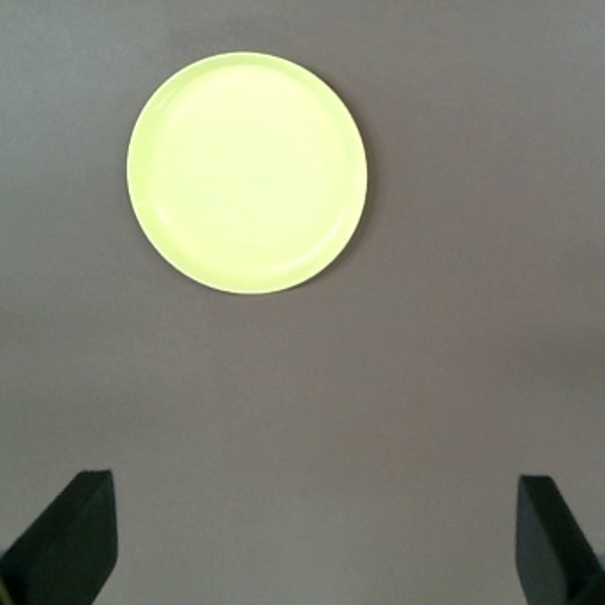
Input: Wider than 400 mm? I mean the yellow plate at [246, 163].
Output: no
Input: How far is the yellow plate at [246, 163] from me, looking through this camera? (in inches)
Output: 21 in
